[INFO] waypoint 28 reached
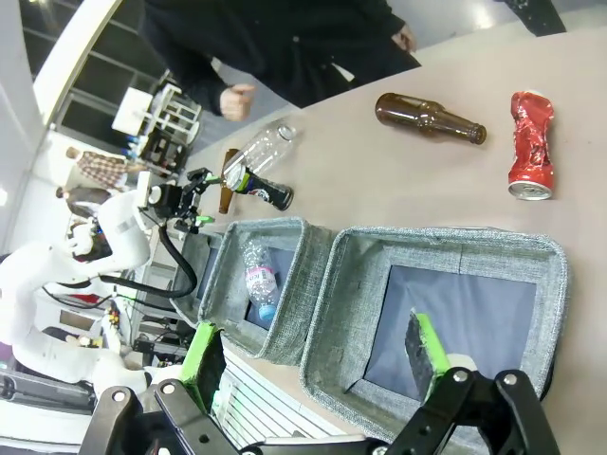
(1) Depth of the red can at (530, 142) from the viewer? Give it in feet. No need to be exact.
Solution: ~1 foot.
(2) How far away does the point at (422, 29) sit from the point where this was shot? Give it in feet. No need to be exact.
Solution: ~5 feet.
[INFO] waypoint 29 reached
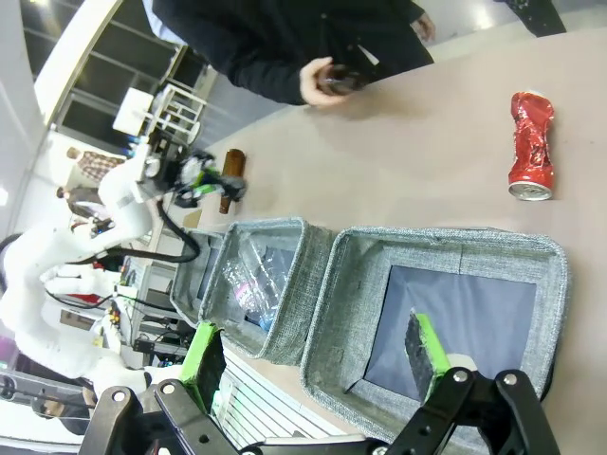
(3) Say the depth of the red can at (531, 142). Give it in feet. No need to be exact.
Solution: ~1 foot.
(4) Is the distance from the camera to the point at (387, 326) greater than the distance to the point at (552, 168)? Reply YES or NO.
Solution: YES.
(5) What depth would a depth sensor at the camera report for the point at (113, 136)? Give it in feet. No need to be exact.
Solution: ~17 feet.
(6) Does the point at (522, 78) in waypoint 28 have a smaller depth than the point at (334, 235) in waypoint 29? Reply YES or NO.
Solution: YES.
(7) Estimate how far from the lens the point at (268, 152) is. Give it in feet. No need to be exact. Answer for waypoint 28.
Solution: ~3 feet.
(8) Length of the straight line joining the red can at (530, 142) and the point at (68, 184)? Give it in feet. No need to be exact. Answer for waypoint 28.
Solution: ~18 feet.
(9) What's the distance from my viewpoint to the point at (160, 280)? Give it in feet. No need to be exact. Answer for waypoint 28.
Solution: ~8 feet.
